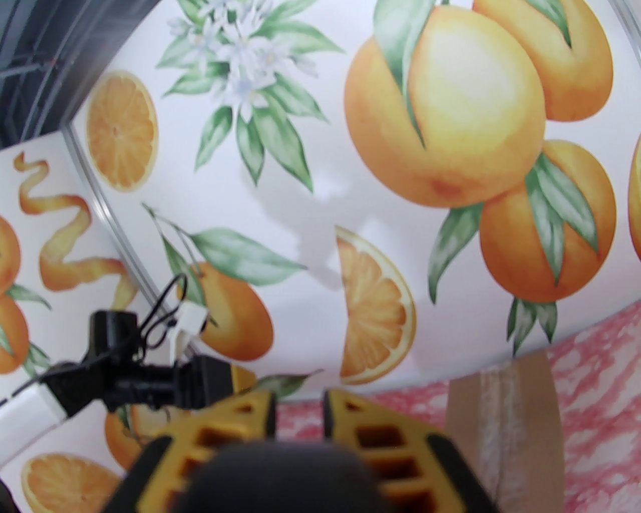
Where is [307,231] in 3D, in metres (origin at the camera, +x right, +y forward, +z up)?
(0.012, 0.575, 0.017)

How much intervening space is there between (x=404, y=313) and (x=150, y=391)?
0.432m

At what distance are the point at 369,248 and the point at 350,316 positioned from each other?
0.493ft

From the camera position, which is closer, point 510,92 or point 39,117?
point 510,92

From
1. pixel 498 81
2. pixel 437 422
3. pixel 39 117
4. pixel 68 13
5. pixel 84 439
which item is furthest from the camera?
pixel 39 117

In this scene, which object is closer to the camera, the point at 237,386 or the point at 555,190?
the point at 237,386

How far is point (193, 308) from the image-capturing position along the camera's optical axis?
41.7 centimetres

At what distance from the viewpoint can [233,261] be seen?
0.672 metres

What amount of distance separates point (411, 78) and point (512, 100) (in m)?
0.152

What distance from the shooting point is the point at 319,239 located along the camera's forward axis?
0.573 metres

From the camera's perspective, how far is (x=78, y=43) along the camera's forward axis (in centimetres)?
173.1

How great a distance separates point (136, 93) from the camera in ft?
1.975

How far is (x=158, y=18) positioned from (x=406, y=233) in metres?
0.634

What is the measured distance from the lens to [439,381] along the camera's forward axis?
0.556 m

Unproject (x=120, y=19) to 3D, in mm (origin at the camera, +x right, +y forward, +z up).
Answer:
(-1364, 1776, 1678)

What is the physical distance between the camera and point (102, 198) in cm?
76.4

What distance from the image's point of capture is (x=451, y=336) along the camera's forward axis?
54.4 centimetres

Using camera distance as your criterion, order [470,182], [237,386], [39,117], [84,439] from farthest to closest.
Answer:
[39,117] → [84,439] → [470,182] → [237,386]

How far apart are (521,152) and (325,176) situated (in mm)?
312

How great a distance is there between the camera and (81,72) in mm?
2026

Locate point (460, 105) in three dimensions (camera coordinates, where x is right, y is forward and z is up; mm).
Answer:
(224, 398, 189)

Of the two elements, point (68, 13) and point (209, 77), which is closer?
point (209, 77)

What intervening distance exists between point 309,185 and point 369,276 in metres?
0.185
